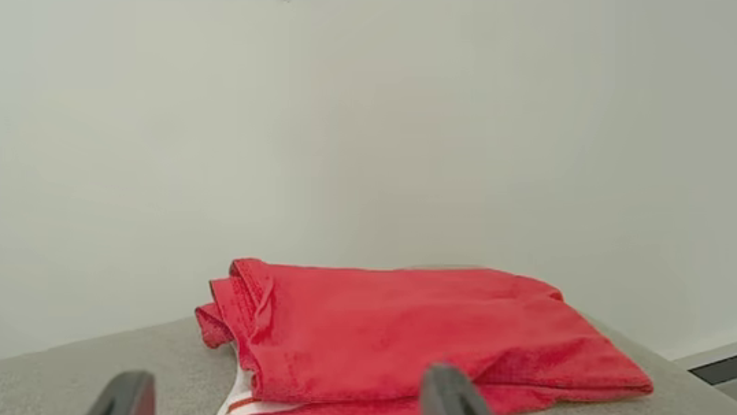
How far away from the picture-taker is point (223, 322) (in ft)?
1.261

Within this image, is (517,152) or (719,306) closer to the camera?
(517,152)

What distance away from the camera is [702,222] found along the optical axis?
81.6cm

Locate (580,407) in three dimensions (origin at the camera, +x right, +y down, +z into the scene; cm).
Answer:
(10.6, 9.8, 32.8)

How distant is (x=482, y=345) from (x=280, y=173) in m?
0.341

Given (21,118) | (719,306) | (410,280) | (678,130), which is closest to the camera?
(410,280)

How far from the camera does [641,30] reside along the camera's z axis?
2.409 feet

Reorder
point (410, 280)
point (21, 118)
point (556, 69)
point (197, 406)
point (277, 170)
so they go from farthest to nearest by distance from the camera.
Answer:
point (556, 69), point (277, 170), point (21, 118), point (410, 280), point (197, 406)

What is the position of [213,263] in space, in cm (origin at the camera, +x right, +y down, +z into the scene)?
(-14.5, 5.1, 62.3)

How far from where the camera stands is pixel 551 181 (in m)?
0.733

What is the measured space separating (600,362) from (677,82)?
510 millimetres

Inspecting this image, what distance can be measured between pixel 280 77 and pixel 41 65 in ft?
0.637

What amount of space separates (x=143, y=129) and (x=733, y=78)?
61.6cm

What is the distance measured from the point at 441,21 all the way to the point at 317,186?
0.182m

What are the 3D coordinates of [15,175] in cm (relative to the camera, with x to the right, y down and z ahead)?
(-29.2, -2.8, 55.3)

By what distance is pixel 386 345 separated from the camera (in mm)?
339

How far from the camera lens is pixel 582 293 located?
2.555ft

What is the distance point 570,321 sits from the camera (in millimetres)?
377

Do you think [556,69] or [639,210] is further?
[639,210]

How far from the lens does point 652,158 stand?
0.773 m

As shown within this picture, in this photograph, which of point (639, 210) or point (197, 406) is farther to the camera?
point (639, 210)

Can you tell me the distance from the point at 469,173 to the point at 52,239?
1.304 ft

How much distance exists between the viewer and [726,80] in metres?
0.783
